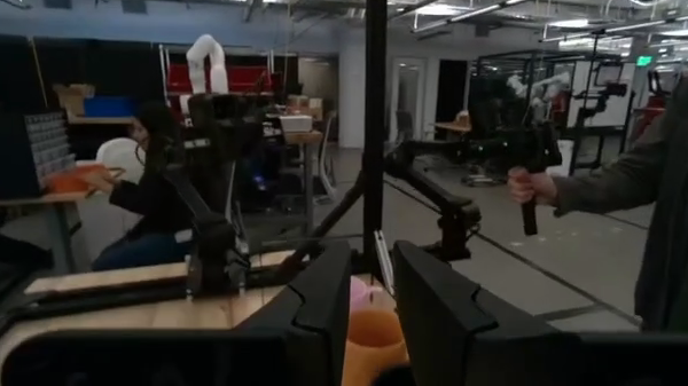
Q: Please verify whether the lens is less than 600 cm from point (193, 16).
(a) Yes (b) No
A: (a)
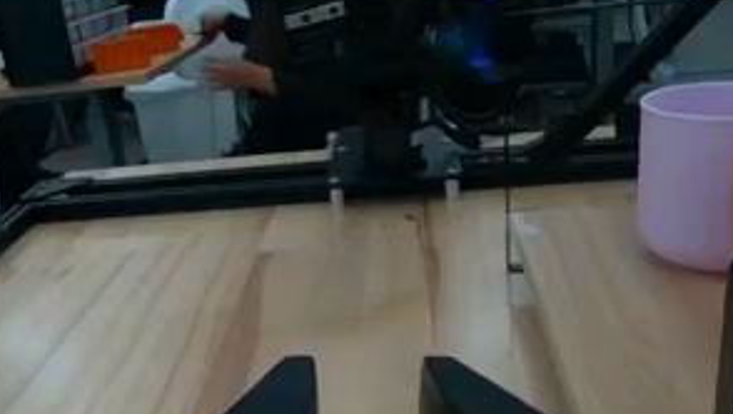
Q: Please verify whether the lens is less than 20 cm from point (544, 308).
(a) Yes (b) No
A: (b)
